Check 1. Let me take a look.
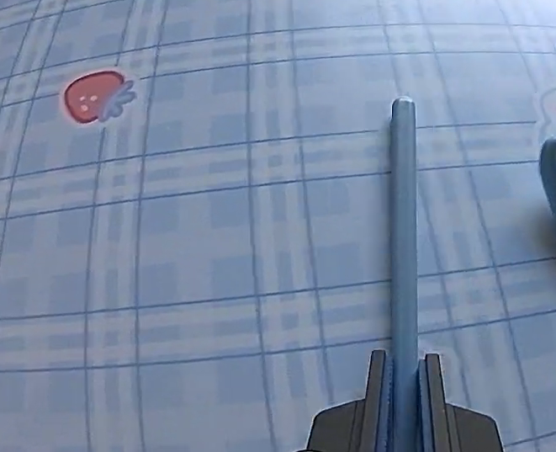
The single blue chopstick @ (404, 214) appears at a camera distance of 6 inches.
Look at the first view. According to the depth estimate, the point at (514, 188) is 6 inches from the camera.
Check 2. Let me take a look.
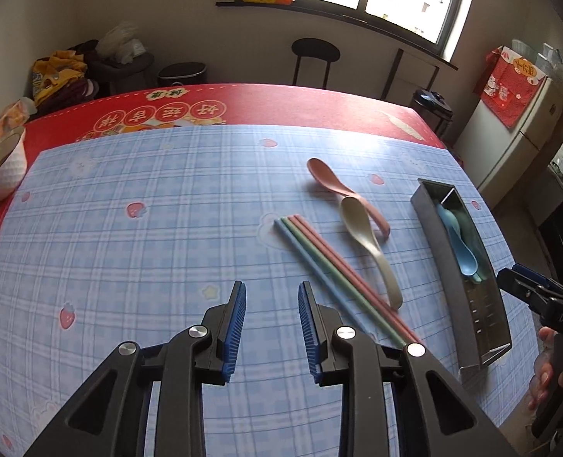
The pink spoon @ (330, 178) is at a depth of 13 inches.
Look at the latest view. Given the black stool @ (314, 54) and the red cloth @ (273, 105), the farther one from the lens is the black stool.
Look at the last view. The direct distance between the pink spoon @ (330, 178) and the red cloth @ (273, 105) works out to 9 inches.
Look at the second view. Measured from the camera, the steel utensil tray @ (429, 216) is 12 inches away.
